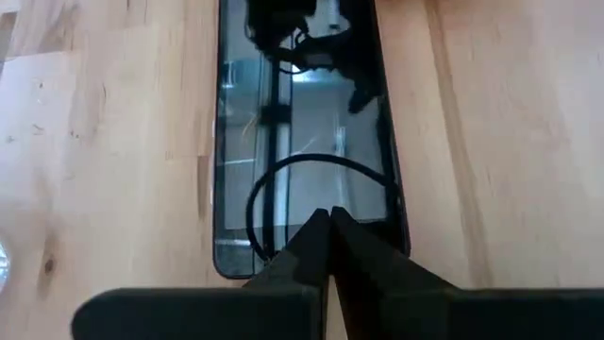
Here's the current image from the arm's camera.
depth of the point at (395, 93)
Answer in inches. ~4.7in
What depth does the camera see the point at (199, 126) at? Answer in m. ~0.128m
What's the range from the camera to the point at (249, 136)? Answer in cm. ~12.2cm
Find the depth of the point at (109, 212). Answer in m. ~0.127m
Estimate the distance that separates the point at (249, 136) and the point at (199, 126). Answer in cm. ~2.3cm
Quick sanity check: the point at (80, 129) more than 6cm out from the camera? Yes
